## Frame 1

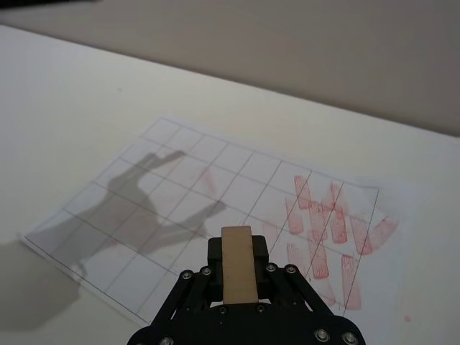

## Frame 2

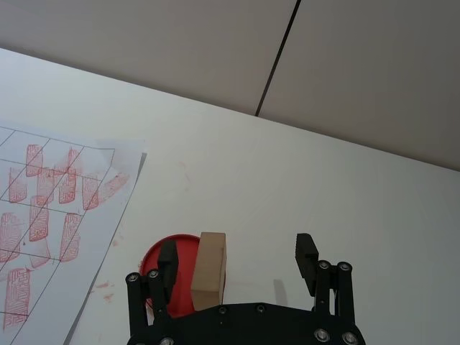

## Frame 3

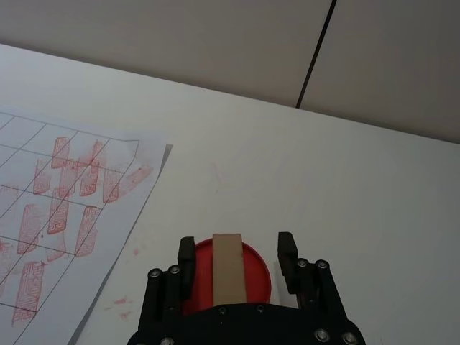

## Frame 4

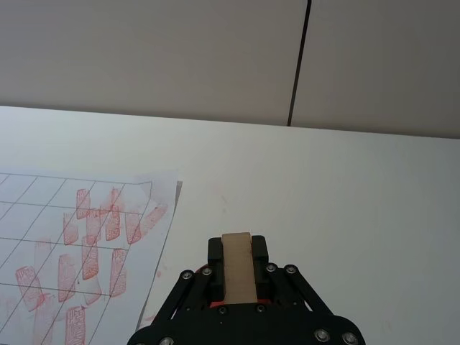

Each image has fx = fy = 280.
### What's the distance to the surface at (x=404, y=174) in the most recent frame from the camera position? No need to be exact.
I'd estimate 30 cm.

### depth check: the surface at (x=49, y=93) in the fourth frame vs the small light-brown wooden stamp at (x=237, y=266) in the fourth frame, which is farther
The surface at (x=49, y=93) in the fourth frame lies farther out.

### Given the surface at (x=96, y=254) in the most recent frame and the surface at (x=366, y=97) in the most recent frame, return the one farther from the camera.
Looks like the surface at (x=366, y=97) in the most recent frame.

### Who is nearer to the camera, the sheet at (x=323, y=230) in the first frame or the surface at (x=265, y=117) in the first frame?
Pretty sure it's the sheet at (x=323, y=230) in the first frame.

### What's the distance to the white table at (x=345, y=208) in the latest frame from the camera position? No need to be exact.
That's 28 cm.

